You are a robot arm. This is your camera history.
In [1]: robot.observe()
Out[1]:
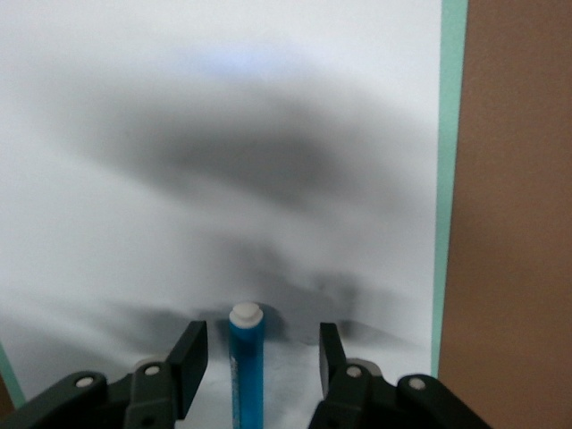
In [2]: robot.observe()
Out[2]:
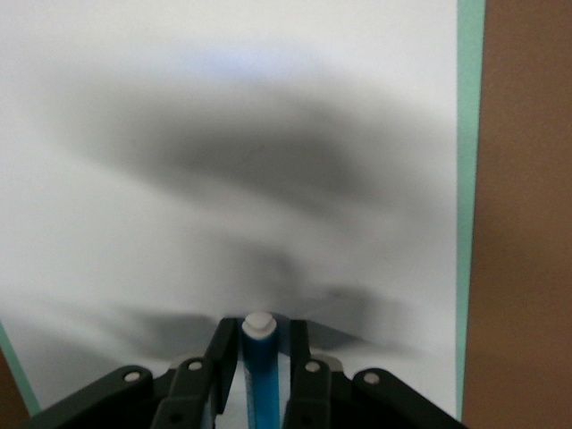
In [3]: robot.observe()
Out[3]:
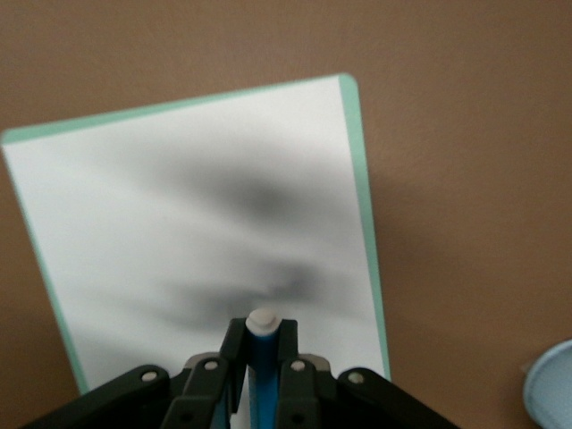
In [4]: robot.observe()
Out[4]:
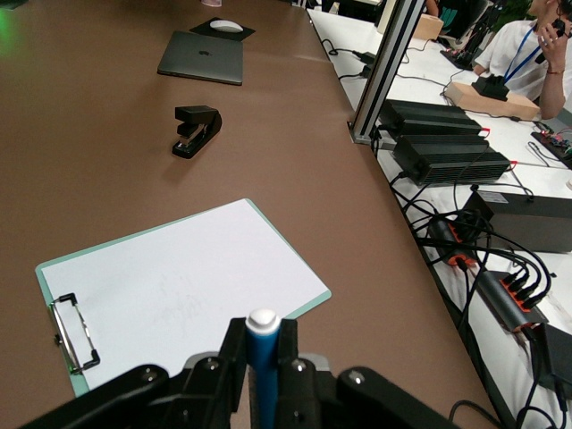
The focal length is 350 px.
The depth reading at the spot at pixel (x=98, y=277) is 42 cm.
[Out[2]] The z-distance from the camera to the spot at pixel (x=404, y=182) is 14 cm.
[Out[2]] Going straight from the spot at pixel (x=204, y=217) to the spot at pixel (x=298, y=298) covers 5 cm.
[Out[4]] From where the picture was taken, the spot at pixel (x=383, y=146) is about 84 cm away.
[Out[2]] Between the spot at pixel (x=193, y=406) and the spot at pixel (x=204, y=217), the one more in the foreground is the spot at pixel (x=193, y=406).
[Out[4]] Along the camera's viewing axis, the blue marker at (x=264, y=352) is 15 cm out.
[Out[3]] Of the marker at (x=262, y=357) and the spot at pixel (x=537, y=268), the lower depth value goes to the marker at (x=262, y=357).
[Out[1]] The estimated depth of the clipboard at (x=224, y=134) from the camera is 14 cm.
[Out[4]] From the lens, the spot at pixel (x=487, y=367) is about 46 cm away.
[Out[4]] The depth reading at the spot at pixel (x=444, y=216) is 60 cm.
